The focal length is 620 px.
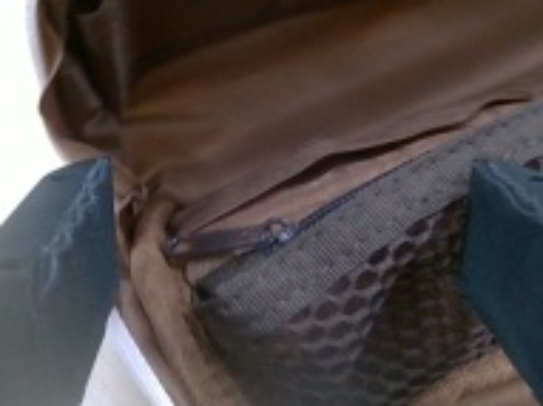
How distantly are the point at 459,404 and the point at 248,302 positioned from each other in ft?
0.156

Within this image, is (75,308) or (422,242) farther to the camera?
(422,242)

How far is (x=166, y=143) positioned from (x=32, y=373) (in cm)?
11.3

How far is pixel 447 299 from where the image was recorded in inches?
4.25

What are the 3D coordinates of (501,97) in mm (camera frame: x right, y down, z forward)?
(68, -31, 185)

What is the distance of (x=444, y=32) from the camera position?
0.198 m

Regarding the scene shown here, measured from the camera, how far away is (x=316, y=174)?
0.172m

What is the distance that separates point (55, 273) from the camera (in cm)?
7.3

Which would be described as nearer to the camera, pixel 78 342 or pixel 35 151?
pixel 78 342

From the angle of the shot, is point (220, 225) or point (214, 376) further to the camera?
point (220, 225)

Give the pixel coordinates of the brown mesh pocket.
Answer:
[430,251]

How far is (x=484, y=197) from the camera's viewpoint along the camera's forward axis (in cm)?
9.5

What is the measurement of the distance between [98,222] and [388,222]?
1.83 inches

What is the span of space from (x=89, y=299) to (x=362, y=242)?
0.143 ft

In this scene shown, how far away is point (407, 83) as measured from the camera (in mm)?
189

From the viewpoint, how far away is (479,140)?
0.387 ft

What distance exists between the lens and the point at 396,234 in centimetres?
10.1

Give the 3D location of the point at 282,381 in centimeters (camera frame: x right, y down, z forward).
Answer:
(0.2, 2.9, 10.4)
